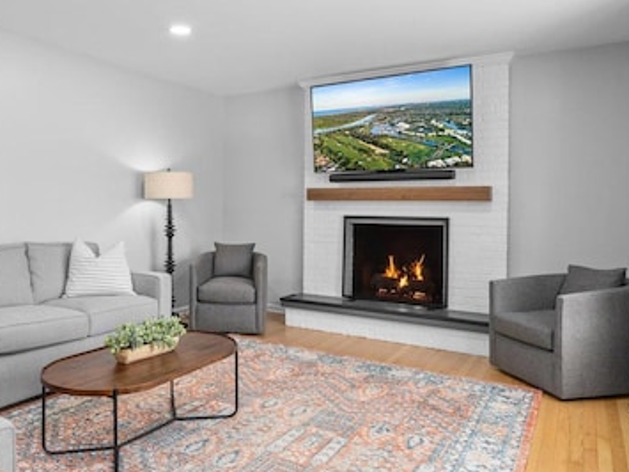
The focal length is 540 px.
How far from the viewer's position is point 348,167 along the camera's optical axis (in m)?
5.33

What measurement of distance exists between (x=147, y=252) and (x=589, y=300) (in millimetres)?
3639

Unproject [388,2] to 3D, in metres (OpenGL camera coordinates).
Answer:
(0.45, 1.47, -3.34)

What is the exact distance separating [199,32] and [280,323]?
2.94 metres

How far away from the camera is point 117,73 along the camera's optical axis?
464 centimetres

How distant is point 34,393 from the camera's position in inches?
123

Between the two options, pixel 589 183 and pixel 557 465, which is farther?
pixel 589 183

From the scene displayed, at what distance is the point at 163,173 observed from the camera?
186 inches

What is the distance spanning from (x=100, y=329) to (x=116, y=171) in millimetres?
1753

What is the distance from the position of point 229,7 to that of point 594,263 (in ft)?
11.5

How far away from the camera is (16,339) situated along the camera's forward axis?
294cm

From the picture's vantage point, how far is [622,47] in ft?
14.7

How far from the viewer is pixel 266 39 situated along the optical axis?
4.02 meters

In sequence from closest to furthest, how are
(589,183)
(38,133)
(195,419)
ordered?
1. (195,419)
2. (38,133)
3. (589,183)

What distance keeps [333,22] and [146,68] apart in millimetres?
1986

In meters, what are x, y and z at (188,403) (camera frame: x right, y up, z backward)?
(-0.76, -0.99, -3.19)

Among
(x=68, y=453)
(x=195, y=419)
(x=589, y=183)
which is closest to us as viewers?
(x=68, y=453)

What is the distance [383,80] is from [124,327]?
3444mm

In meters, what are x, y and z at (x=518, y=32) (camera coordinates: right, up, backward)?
(1.48, 1.51, -4.09)

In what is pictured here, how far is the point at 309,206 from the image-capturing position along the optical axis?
5.62m

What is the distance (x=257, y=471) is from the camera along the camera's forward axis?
8.08 feet

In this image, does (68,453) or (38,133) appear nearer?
(68,453)

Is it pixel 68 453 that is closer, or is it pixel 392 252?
pixel 68 453
